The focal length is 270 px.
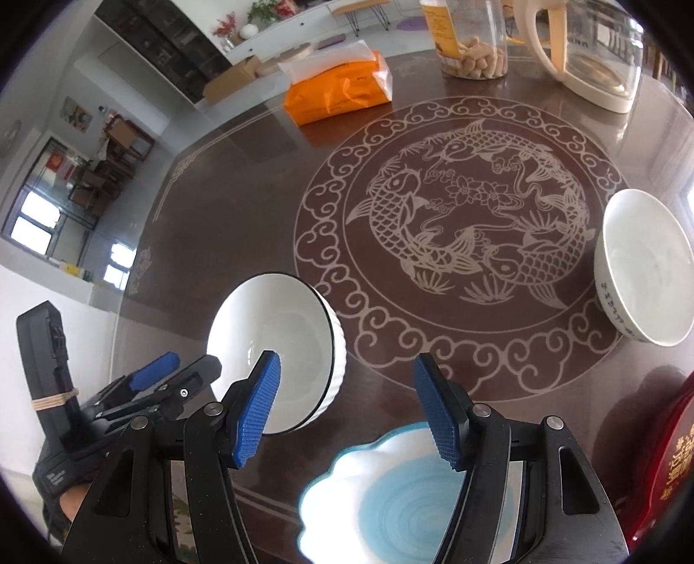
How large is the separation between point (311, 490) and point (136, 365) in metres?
0.386

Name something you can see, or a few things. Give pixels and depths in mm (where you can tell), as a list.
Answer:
- cream-handled glass jug (585, 57)
- orange tissue pack (338, 93): 282 mm
- red round box (668, 468)
- fish medallion (469, 226): 199 mm
- scalloped white-and-blue plate (390, 498): 144 mm

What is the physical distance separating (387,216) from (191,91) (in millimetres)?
3469

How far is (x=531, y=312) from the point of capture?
159mm

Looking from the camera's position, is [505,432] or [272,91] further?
[272,91]

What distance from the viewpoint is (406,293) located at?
0.667ft

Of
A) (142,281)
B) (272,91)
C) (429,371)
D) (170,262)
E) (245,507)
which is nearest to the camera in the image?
(429,371)

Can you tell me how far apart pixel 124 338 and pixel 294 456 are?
1.400ft

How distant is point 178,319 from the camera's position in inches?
12.29

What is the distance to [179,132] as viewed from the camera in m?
2.431

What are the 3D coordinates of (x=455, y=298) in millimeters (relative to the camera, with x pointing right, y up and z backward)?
(83, -9, -187)

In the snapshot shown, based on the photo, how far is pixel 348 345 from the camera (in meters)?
0.208

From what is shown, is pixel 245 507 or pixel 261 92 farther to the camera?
pixel 261 92

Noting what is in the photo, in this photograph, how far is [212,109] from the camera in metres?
2.153

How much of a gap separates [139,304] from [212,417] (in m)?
0.452

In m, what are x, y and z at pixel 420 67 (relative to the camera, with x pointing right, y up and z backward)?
(0.118, 0.339, -0.296)

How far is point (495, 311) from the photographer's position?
171 millimetres

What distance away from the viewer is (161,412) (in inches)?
4.14
